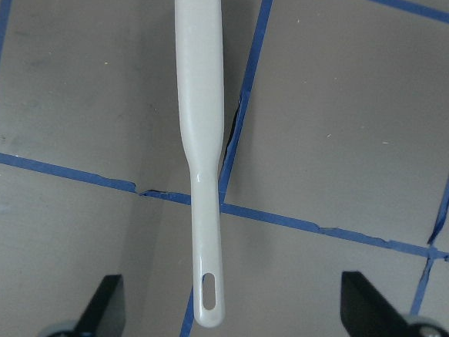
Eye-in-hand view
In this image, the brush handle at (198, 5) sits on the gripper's left.
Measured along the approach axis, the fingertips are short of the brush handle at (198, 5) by 14.6 cm.
